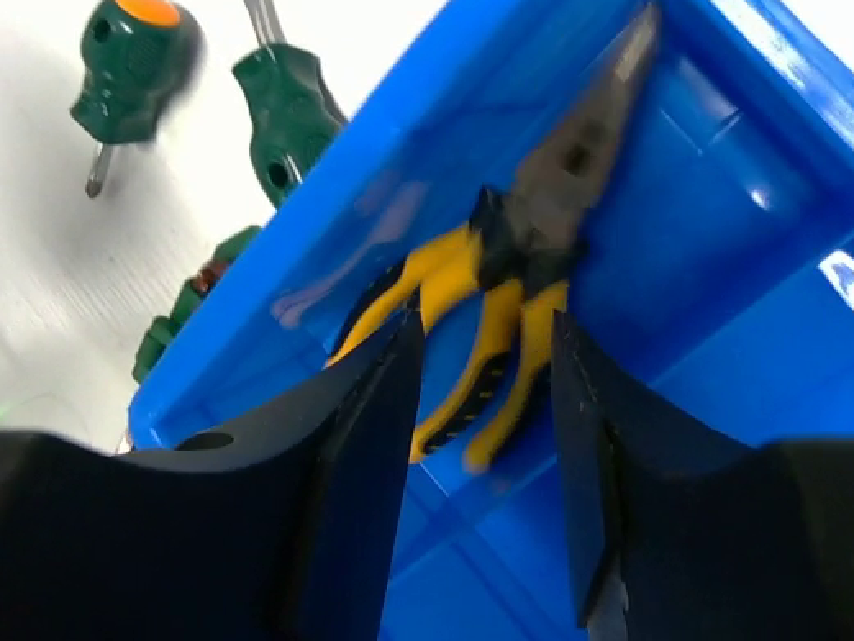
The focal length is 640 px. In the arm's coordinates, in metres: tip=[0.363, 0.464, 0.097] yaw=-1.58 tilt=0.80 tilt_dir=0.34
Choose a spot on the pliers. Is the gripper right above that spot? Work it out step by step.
Pliers: at (517, 248)
Going straight down, the gripper lands at: (556, 283)
Offset right in the image: about -0.011 m
Offset up in the image: about 0.012 m
Image right, in the arm's axes = (cos(yaw), sin(yaw)) = (cos(-1.58), sin(-1.58)) = (-0.009, -1.000)
Image up, in the arm's axes = (-sin(yaw), cos(yaw)) = (1.000, -0.009)
Move = offset right * image right + offset up * image up = -0.011 * (-0.009, -1.000) + 0.012 * (1.000, -0.009) = (0.012, 0.011) m
New position = tip + move = (0.363, 0.464) + (0.012, 0.011) = (0.375, 0.475) m
Distance to move = sqrt(0.012^2 + 0.011^2) = 0.016 m
Lined up (within 0.02 m)? 0.016 < 0.02, so yes
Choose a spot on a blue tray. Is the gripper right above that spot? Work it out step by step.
Blue tray: at (767, 189)
Going straight down, the gripper lands at: (556, 283)
Offset right in the image: about 0.063 m
Offset up in the image: about 0.032 m
Image right, in the arm's axes = (cos(yaw), sin(yaw)) = (cos(-1.58), sin(-1.58)) = (-0.009, -1.000)
Image up, in the arm's axes = (-sin(yaw), cos(yaw)) = (1.000, -0.009)
Move = offset right * image right + offset up * image up = 0.063 * (-0.009, -1.000) + 0.032 * (1.000, -0.009) = (0.031, -0.063) m
New position = tip + move = (0.363, 0.464) + (0.031, -0.063) = (0.394, 0.401) m
Distance to move = sqrt(0.031^2 + (-0.063)^2) = 0.070 m
Lined up (within 0.02 m)? 0.070 >= 0.02, so no
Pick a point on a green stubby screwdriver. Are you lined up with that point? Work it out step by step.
Green stubby screwdriver: at (138, 38)
Going straight down, the gripper lands at: (556, 283)
Offset right in the image: about -0.155 m
Offset up in the image: about 0.084 m
Image right, in the arm's axes = (cos(yaw), sin(yaw)) = (cos(-1.58), sin(-1.58)) = (-0.009, -1.000)
Image up, in the arm's axes = (-sin(yaw), cos(yaw)) = (1.000, -0.009)
Move = offset right * image right + offset up * image up = -0.155 * (-0.009, -1.000) + 0.084 * (1.000, -0.009) = (0.085, 0.154) m
New position = tip + move = (0.363, 0.464) + (0.085, 0.154) = (0.448, 0.618) m
Distance to move = sqrt(0.085^2 + 0.154^2) = 0.176 m
Lined up (within 0.02 m)? 0.176 >= 0.02, so no
